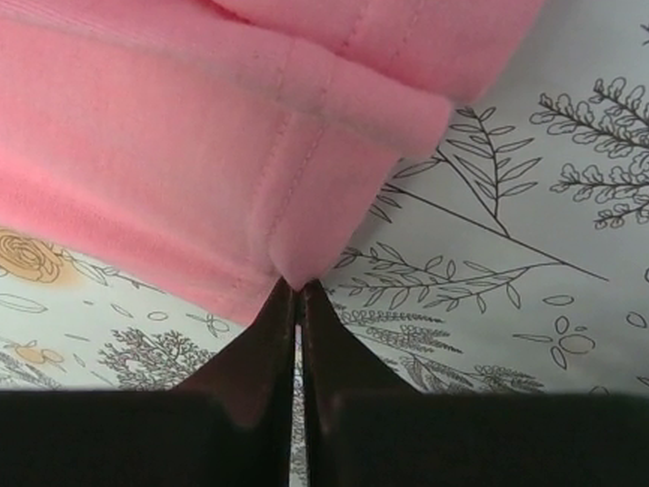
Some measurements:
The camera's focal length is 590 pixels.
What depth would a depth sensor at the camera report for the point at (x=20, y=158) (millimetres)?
131 mm
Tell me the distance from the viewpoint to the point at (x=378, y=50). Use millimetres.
94 mm
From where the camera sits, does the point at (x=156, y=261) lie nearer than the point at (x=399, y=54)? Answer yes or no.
no
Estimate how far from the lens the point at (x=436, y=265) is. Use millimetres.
137 mm
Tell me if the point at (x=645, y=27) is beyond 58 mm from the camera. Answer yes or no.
yes
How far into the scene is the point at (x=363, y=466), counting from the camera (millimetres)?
32 mm
